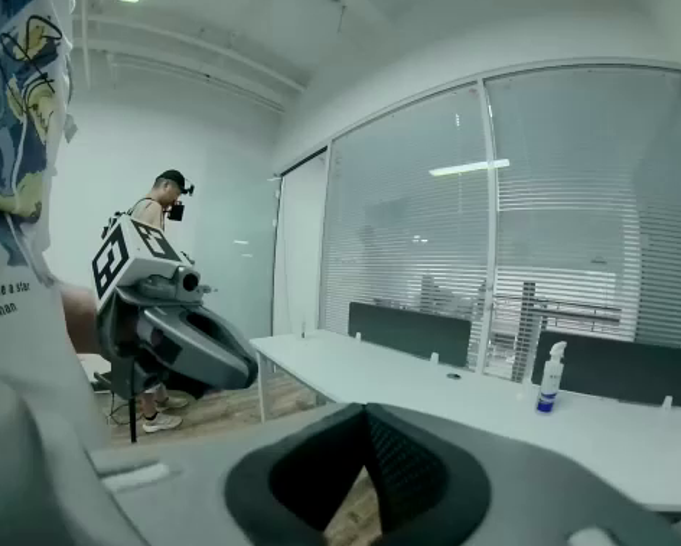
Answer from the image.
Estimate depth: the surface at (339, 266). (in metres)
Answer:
Estimated at 1.71 m.
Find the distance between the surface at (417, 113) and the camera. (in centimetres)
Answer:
Close to 126 cm.
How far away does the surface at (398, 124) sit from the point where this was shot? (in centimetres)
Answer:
It's about 137 cm away.
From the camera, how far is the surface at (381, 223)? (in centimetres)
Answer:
Looks like 143 cm.
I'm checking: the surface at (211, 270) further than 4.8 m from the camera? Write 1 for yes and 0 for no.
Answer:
0
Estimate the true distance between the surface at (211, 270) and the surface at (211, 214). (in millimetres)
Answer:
That's roughly 664 mm.
